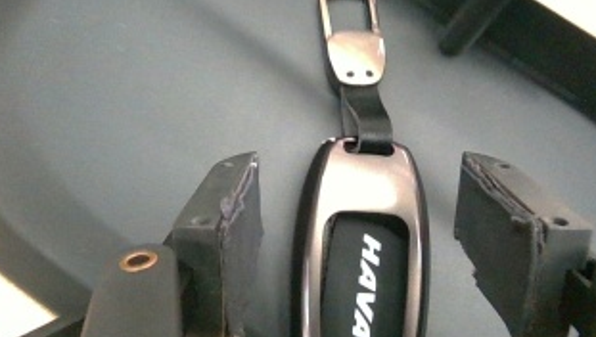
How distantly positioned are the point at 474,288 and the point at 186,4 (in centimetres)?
14.3

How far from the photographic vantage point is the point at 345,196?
0.130 metres

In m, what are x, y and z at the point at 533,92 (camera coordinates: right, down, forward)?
(0.090, -0.029, 0.153)

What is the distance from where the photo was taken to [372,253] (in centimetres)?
12.6

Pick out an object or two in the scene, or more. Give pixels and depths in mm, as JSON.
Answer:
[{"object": "silver-edged black key fob", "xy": [363, 267], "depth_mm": 125}]

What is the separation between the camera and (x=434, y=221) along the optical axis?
0.142m

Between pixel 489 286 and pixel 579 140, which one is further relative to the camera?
pixel 579 140

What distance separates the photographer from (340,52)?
0.149 metres

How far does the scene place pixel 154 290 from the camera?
6.2 centimetres

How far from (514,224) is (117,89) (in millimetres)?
131

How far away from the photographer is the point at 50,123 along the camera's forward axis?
144mm

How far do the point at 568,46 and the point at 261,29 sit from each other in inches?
4.23

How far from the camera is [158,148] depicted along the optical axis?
0.471ft

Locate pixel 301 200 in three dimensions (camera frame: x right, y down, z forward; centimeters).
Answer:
(0.2, 1.0, 13.5)

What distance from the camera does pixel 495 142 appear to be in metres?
0.148

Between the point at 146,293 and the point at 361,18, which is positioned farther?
the point at 361,18

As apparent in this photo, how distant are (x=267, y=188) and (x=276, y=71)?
0.043 metres
